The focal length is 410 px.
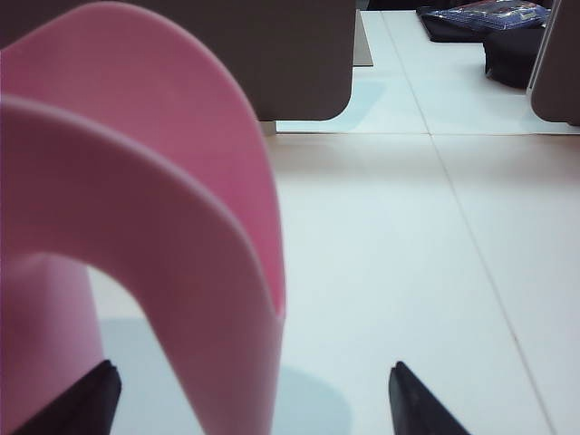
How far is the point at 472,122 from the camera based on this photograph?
531 mm

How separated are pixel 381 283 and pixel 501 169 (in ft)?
0.73

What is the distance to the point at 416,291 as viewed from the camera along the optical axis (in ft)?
1.00

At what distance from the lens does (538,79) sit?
0.45 meters

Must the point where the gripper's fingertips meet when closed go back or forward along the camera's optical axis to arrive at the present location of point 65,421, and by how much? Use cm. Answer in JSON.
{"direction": "back", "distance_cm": 1.9}

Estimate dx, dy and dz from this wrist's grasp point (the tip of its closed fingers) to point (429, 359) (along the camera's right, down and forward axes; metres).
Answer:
(0.092, 0.052, 0.163)

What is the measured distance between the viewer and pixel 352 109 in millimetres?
576

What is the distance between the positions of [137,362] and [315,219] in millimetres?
187

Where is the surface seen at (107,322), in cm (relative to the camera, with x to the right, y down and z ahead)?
(-13.1, 7.4, 28.8)

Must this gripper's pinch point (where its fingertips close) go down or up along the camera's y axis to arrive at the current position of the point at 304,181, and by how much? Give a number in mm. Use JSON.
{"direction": "up", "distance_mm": 73}

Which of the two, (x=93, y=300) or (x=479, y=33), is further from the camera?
(x=479, y=33)

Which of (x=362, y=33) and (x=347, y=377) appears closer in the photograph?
(x=347, y=377)

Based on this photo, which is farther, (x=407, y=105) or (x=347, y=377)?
(x=407, y=105)

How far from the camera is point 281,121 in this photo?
54.1cm

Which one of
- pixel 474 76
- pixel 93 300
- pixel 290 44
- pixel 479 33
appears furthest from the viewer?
pixel 479 33

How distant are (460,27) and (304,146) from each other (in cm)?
58.4

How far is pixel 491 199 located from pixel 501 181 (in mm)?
38

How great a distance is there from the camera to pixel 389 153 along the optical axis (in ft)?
1.55

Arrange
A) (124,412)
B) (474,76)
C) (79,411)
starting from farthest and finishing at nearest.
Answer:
1. (474,76)
2. (124,412)
3. (79,411)

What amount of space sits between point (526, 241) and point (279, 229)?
0.674ft

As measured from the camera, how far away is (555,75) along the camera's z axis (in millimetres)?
446

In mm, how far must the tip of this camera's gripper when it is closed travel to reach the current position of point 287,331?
187

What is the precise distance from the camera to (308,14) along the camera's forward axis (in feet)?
1.39

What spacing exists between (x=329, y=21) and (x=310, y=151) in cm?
13.8

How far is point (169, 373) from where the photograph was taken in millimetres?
255

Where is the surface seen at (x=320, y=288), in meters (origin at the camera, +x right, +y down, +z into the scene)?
(0.019, 0.054, 0.308)

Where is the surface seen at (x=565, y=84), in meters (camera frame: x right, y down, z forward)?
(0.295, -0.143, 0.450)
